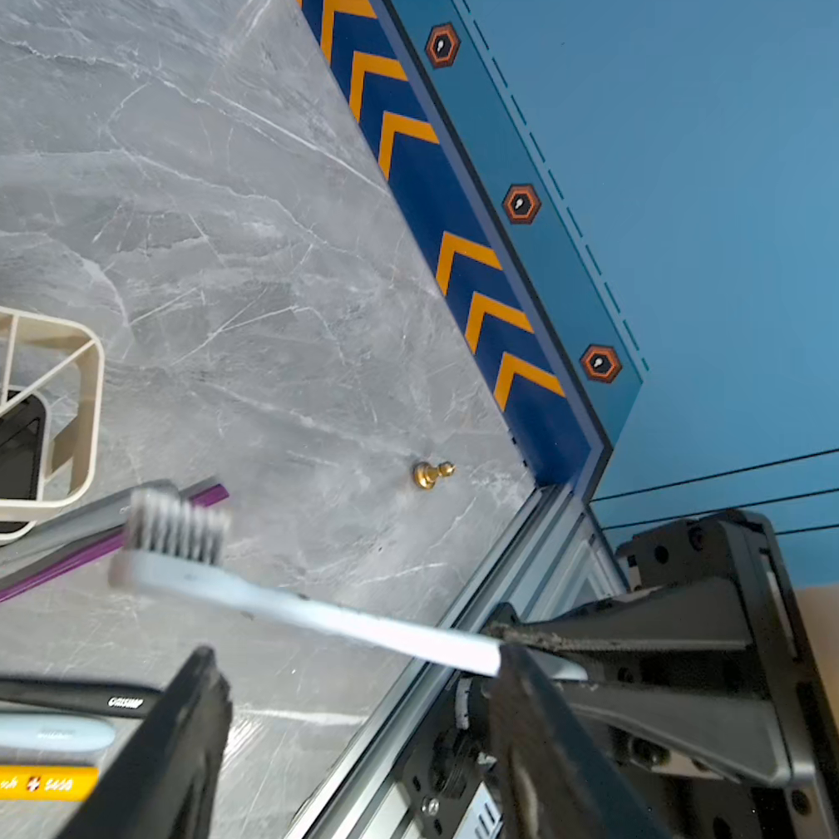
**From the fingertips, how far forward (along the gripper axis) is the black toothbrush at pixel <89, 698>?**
approx. 134 millimeters

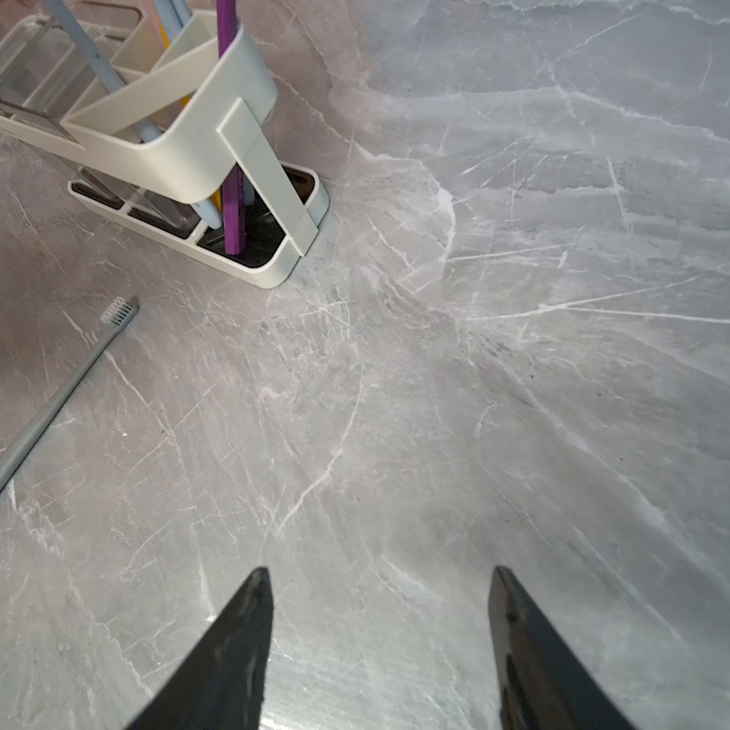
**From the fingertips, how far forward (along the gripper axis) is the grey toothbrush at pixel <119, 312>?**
approx. 217 millimeters

